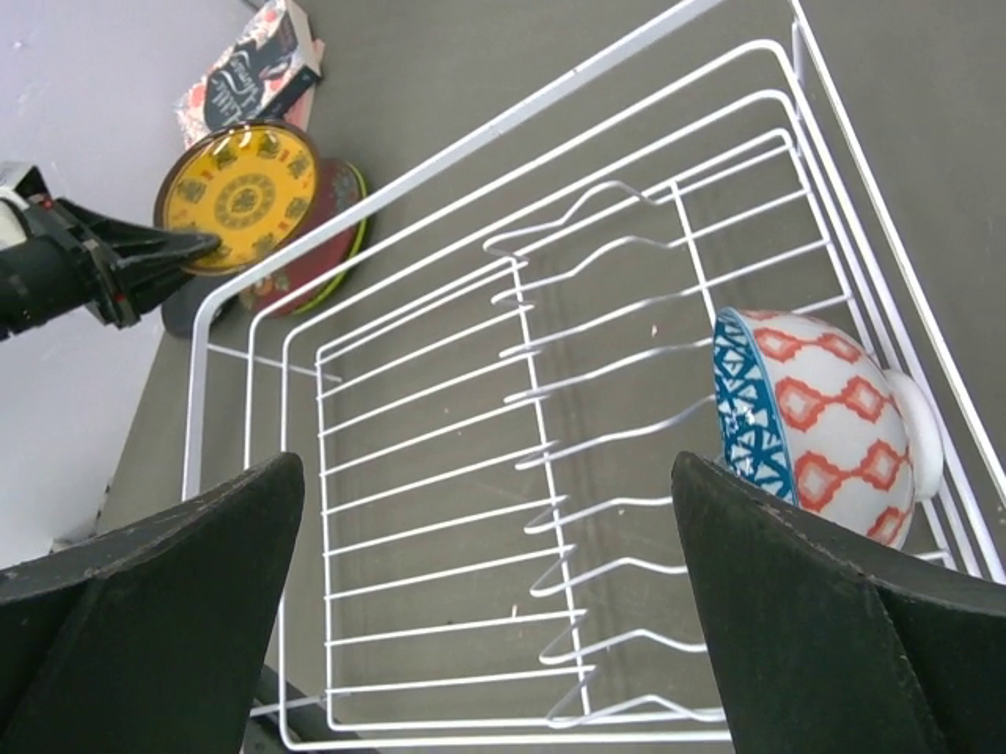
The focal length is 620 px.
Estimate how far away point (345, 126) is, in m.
0.600
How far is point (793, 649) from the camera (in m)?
0.089
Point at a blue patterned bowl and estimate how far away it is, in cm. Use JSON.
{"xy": [818, 424], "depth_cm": 18.5}
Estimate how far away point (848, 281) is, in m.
0.303
